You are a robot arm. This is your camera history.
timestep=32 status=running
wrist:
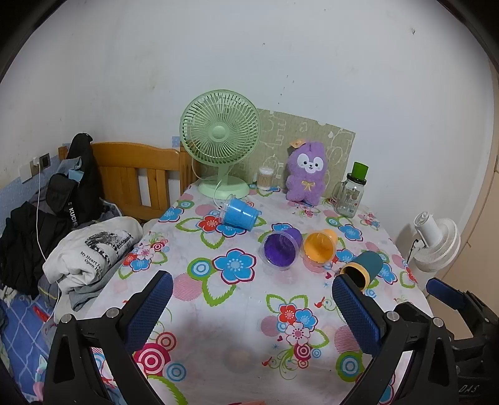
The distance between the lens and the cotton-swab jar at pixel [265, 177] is 67.2 cm.
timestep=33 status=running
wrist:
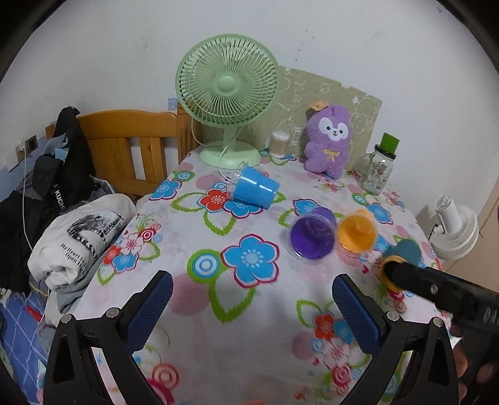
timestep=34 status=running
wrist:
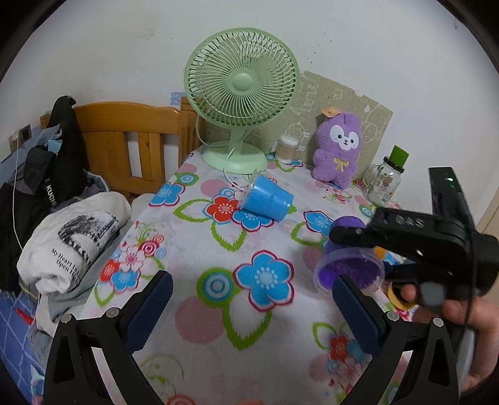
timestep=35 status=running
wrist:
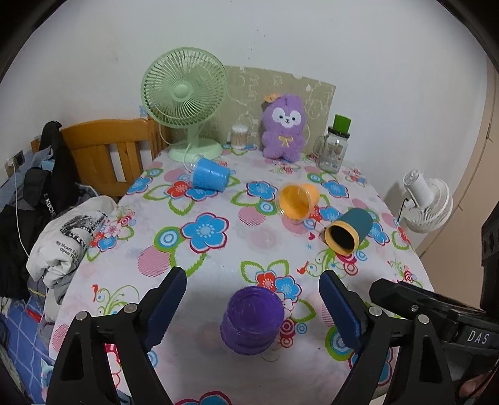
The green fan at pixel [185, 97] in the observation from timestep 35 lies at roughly 35.8 cm from the camera.
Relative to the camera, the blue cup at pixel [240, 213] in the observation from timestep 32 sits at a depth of 44.3 cm.
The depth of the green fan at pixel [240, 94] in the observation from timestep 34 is 28.8 cm.
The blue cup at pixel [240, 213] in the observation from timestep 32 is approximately 8.2 cm in width.
